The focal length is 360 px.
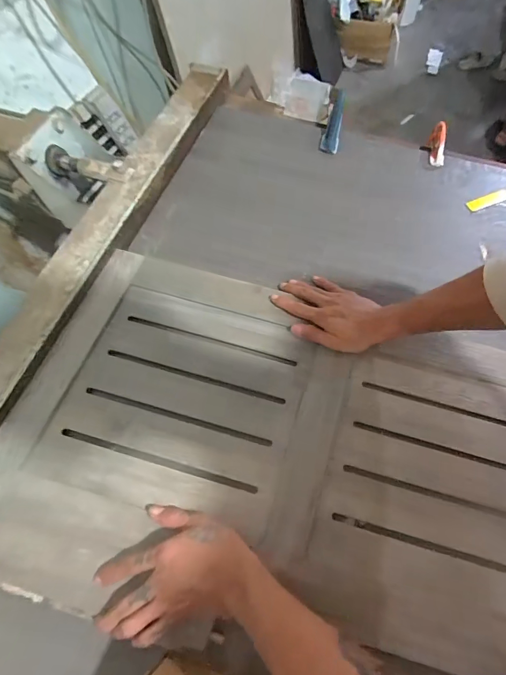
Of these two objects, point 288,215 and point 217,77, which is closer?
point 288,215

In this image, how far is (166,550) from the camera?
1.263 feet

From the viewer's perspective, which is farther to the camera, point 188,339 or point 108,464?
point 188,339

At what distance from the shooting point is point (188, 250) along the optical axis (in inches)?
24.58

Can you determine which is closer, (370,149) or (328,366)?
(328,366)

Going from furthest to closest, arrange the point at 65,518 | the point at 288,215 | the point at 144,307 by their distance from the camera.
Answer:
the point at 288,215 > the point at 144,307 > the point at 65,518

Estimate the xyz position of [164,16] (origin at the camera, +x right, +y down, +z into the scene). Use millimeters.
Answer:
(-229, -902, 1102)

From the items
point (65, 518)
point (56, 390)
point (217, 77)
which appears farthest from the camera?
point (217, 77)

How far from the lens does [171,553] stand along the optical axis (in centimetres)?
38.1

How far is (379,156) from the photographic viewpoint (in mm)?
698

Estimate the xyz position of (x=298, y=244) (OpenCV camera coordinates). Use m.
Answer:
(0.087, -0.161, 0.630)

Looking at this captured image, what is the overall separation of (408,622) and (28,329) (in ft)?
2.00

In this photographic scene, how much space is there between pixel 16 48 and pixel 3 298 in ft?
1.75

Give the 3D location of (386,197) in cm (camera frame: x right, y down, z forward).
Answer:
(25.5, -26.0, 65.1)

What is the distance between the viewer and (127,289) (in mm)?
589

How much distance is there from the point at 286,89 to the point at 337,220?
181.7cm

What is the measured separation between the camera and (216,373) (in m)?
0.52

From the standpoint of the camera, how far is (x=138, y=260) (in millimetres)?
605

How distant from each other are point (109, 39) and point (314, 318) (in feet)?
3.44

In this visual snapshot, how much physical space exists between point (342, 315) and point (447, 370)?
0.558 ft

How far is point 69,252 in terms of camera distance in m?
0.63

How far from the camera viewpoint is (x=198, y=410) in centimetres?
49.7

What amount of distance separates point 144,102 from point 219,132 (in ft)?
1.97
